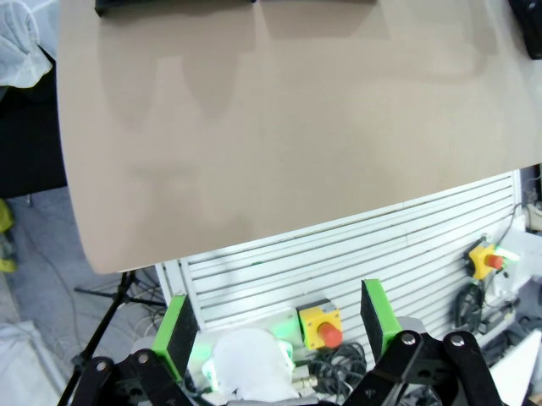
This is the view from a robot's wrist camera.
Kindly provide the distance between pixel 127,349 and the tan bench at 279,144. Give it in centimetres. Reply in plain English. Best guess: 135.1 cm.
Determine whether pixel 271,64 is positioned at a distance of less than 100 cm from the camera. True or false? True
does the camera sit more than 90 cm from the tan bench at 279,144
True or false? False
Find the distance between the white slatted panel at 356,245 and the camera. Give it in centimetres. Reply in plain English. 62.6 cm from the camera.
